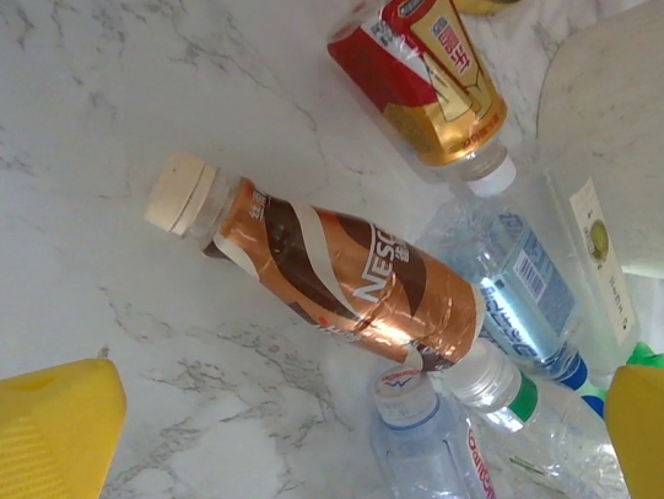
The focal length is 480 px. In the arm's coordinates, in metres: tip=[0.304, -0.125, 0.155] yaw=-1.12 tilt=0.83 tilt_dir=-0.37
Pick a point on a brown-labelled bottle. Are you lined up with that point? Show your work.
Brown-labelled bottle: at (336, 271)
Going straight down, the gripper lands at: (157, 306)
Error right in the image ~ 0.059 m
Error up in the image ~ 0.017 m
Image right, in the arm's axes = (cos(yaw), sin(yaw)) = (cos(-1.12), sin(-1.12)) = (0.436, -0.900)
Image up, in the arm's axes = (-sin(yaw), cos(yaw)) = (0.900, 0.436)
Move = error right * image right + error up * image up = 0.059 * (0.436, -0.900) + 0.017 * (0.900, 0.436) = (0.041, -0.046) m
Goal = tip + move = (0.304, -0.125) + (0.041, -0.046) = (0.345, -0.171) m
Length of the move = sqrt(0.041**2 + (-0.046)**2) = 0.062 m
Lined up (within 0.02 m)? 0.062 >= 0.02, so no
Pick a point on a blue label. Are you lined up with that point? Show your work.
Blue label: at (521, 289)
Going straight down, the gripper lands at: (157, 306)
Error right in the image ~ 0.180 m
Error up in the image ~ 0.003 m
Image right, in the arm's axes = (cos(yaw), sin(yaw)) = (cos(-1.12), sin(-1.12)) = (0.436, -0.900)
Image up, in the arm's axes = (-sin(yaw), cos(yaw)) = (0.900, 0.436)
Move = error right * image right + error up * image up = 0.180 * (0.436, -0.900) + 0.003 * (0.900, 0.436) = (0.081, -0.161) m
Goal = tip + move = (0.304, -0.125) + (0.081, -0.161) = (0.385, -0.286) m
Length of the move = sqrt(0.081**2 + (-0.161)**2) = 0.180 m
Lined up (within 0.02 m)? 0.180 >= 0.02, so no
